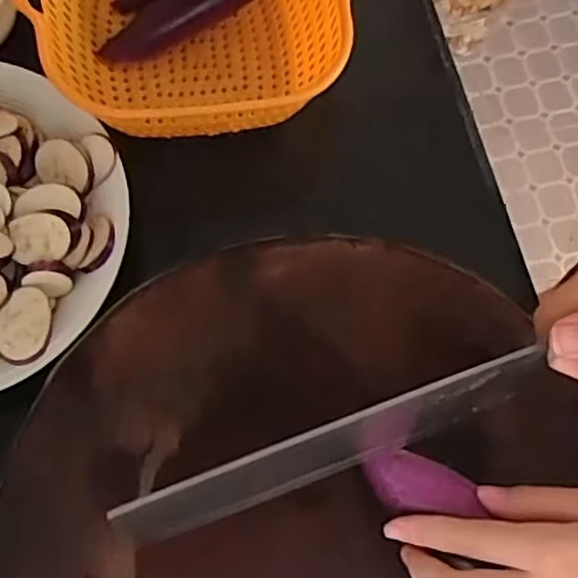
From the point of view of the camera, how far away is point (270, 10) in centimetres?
51.3

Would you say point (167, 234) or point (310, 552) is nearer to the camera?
point (310, 552)

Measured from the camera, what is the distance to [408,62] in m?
0.508

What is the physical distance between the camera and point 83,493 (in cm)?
37.2

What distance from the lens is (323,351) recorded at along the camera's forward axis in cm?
41.6

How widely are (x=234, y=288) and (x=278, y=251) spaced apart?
0.118ft

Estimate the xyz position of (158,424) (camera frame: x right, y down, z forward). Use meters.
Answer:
(-0.077, 0.079, 0.391)

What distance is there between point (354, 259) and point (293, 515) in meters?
0.158

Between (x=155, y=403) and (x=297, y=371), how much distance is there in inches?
3.45

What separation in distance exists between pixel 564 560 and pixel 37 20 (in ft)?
1.358

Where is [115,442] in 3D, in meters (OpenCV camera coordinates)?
(-0.100, 0.089, 0.384)

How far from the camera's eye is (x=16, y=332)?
1.297 ft

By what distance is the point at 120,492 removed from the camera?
0.374 metres

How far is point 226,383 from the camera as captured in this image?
0.405m

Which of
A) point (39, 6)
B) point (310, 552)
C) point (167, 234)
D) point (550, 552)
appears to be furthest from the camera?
point (167, 234)

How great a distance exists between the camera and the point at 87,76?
464 millimetres

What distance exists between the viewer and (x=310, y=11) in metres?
0.478

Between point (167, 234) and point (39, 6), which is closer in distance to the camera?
point (39, 6)

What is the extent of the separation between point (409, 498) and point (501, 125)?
1.170m

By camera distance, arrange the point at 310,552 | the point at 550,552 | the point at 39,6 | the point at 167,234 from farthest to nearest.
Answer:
the point at 167,234 → the point at 39,6 → the point at 310,552 → the point at 550,552

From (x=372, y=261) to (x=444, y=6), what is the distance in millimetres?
1098

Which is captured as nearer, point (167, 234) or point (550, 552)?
point (550, 552)

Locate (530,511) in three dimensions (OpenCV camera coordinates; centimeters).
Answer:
(11.8, 10.9, 33.2)
